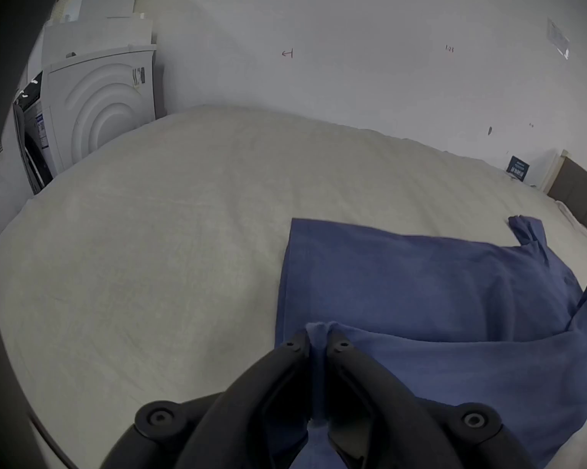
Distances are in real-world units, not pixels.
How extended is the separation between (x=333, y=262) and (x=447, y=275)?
5.07 inches

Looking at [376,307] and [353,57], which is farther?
[353,57]

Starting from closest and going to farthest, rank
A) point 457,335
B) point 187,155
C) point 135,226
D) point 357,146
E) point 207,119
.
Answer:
point 457,335, point 135,226, point 187,155, point 357,146, point 207,119

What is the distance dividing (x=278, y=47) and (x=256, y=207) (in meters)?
0.83

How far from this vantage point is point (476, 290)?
0.579 feet

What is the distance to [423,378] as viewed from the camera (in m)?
0.12

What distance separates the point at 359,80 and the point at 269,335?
36.59 inches

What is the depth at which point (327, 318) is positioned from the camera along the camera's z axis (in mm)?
159

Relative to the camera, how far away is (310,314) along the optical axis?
162 mm

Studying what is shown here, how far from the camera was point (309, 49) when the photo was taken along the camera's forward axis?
2.157 ft

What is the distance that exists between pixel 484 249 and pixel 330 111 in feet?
2.64

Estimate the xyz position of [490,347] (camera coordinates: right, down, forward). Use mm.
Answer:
(177, 106, 124)

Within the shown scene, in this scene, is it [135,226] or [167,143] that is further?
[167,143]

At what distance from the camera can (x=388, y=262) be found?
203 millimetres

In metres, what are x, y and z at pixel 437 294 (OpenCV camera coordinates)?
(0.139, 0.060, 0.175)

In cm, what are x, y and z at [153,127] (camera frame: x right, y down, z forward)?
(-45.6, -33.6, 55.2)

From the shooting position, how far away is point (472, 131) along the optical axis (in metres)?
0.70

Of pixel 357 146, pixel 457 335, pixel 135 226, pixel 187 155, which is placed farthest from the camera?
pixel 357 146

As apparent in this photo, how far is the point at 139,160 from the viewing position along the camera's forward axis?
0.36 m

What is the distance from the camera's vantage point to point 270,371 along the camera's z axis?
0.07 m

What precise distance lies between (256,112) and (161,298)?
2.494 ft

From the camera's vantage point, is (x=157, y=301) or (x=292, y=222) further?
(x=292, y=222)

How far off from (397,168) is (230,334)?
1.505 feet
